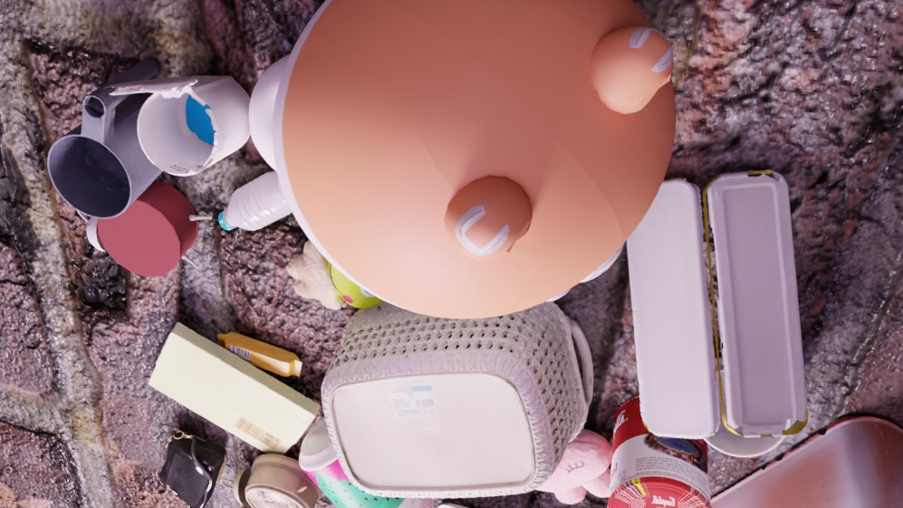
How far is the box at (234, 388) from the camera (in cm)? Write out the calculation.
Edges: (160, 351), (303, 436)
Real span ≈ 19.1 cm
Span in the image = √((303 - 160)² + (436 - 351)²) = 166 px
Focal length ≈ 830 px
Depth = focal length · real span / span in the image = 830 · 19.1 / 166 = 95.5 cm
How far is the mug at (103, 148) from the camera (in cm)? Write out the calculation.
Edges: (160, 65), (51, 181)
Real span ≈ 14.6 cm
Span in the image = √((160 - 51)² + (181 - 65)²) = 159 px
Depth = focal length · real span / span in the image = 830 · 14.6 / 159 = 76.2 cm
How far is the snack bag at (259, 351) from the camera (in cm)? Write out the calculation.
Edges: (217, 338), (301, 369)
Real span ≈ 9.9 cm
Span in the image = √((301 - 217)² + (369 - 338)²) = 90 px
Depth = focal length · real span / span in the image = 830 · 9.9 / 90 = 91.3 cm
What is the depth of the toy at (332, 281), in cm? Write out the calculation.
Edges: (305, 242), (379, 304)
Real span ≈ 9.4 cm
Span in the image = √((379 - 305)² + (304 - 242)²) = 97 px
Depth = focal length · real span / span in the image = 830 · 9.4 / 97 = 80.4 cm
